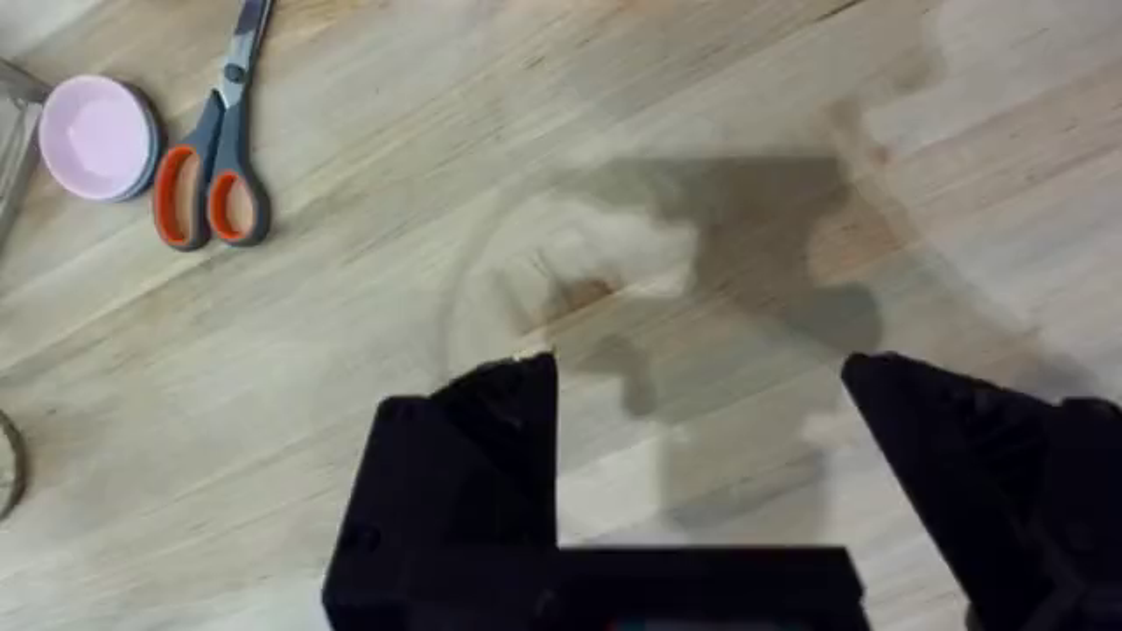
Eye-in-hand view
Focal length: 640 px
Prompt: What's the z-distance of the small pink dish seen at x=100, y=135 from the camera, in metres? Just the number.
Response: 0.422

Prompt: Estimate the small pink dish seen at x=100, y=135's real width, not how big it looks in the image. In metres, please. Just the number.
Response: 0.086

